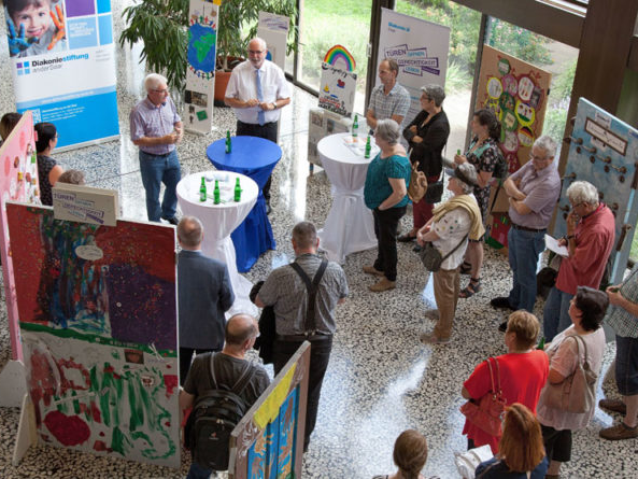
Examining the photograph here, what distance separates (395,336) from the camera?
6526 millimetres

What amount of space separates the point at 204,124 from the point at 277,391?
6862 millimetres

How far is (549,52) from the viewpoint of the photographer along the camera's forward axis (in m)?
7.72

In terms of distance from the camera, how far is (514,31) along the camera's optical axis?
26.5 feet

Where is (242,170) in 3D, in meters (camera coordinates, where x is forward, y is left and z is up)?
(7.24, 0.70, 0.63)

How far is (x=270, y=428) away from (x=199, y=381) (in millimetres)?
544

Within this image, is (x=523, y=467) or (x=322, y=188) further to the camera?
(x=322, y=188)

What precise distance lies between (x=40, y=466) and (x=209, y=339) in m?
1.35

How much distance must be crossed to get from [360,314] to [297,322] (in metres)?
2.11

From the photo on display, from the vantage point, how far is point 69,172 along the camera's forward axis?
5.45 metres

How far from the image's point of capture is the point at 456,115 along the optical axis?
925 centimetres

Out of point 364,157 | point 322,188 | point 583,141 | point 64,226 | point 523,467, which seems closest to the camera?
point 523,467

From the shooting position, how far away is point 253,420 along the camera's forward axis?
3498 mm

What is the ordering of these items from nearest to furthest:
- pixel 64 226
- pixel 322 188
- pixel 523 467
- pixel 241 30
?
pixel 523 467
pixel 64 226
pixel 322 188
pixel 241 30

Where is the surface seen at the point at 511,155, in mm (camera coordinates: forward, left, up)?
(7433, -1832, 798)

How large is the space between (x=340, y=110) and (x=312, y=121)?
1.41 ft

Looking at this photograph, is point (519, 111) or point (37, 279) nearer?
point (37, 279)

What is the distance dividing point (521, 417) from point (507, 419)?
0.07 meters

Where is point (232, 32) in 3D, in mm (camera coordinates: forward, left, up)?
(10505, 1146, 2754)

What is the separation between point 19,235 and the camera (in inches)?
177

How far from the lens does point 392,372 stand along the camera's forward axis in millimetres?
6086

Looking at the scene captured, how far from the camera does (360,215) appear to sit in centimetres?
761

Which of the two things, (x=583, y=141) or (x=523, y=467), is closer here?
(x=523, y=467)
